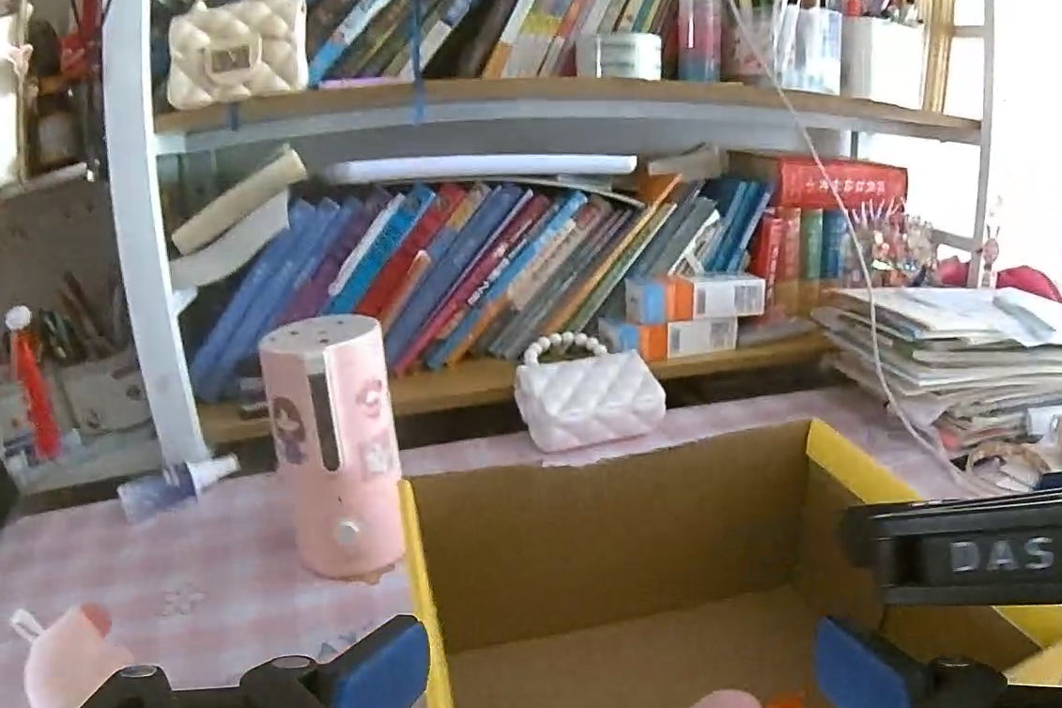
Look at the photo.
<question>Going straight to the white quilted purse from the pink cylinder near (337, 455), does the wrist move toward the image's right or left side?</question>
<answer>Right</answer>
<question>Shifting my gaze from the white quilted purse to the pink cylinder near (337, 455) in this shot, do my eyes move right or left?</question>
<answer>Left</answer>
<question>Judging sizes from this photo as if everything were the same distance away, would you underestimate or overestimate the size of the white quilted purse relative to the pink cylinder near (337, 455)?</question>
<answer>Underestimate</answer>
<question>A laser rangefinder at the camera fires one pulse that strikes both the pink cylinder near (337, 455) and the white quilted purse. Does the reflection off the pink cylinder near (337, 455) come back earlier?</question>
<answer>Yes</answer>
